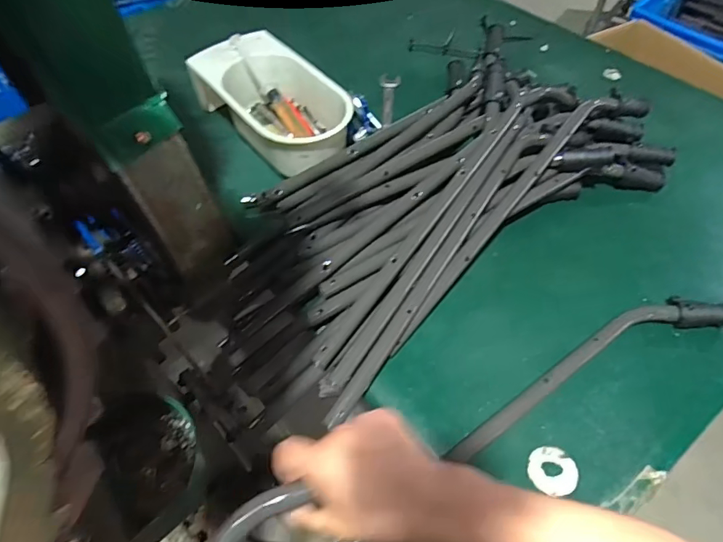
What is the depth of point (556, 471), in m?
0.462
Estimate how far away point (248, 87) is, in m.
0.700
